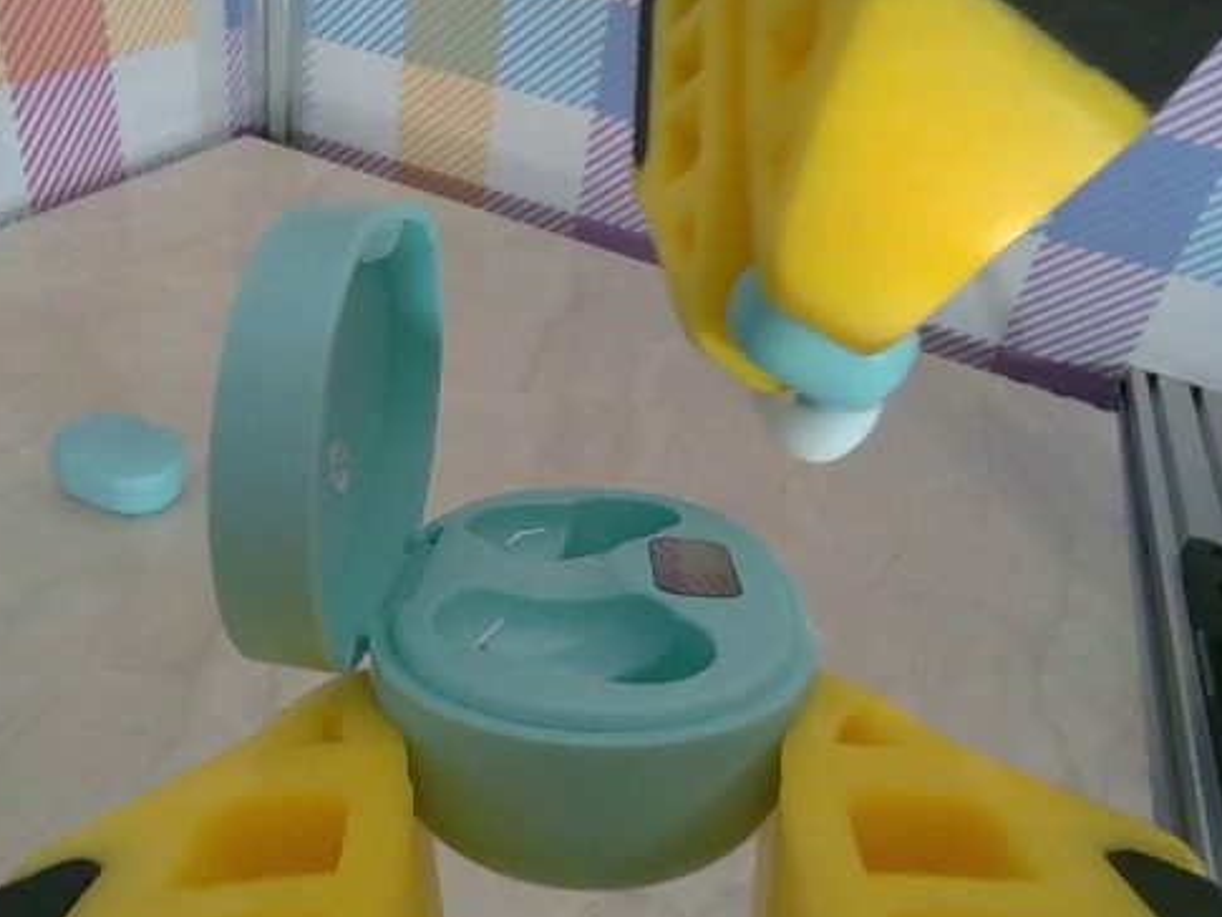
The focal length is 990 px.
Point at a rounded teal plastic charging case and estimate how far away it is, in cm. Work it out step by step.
Location: (550, 757)
Endpoints: (230, 328), (745, 836)
Span in pixels = √((745 − 230)² + (836 − 328)²) = 723 px
True span ≈ 5.4 cm
Depth = focal length × true span / span in pixels = 990 × 5.4 / 723 = 7.4 cm
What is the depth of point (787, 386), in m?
0.104
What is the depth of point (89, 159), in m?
0.720
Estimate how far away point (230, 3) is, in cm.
81.1
